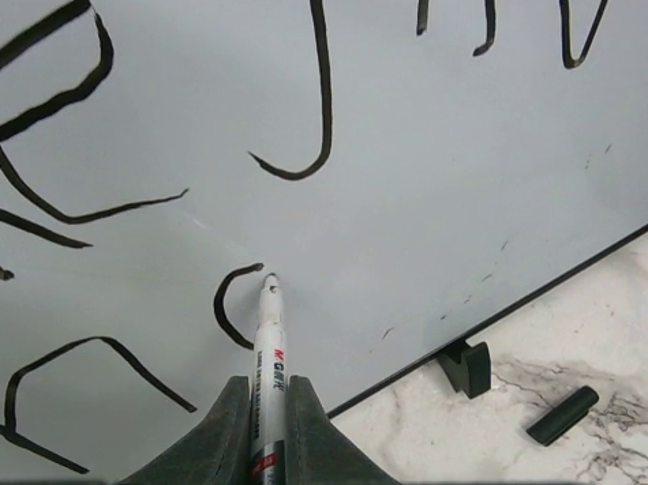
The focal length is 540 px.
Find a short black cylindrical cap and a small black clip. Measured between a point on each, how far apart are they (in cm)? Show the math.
Short black cylindrical cap: pixel (554, 425), depth ≈ 28.0 cm
Small black clip: pixel (465, 364), depth ≈ 25.6 cm
Offset across the image ≈ 6.5 cm
Depth offset = 28.0 - 25.6 = 2.4 cm
Straight-line distance = √(offset across the image² + depth offset²) = √(6.5² + 2.4²) = 6.9 cm
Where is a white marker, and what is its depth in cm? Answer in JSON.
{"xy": [269, 384], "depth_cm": 14.0}
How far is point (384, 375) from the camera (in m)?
0.26
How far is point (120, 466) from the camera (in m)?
0.22
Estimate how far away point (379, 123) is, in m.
0.16
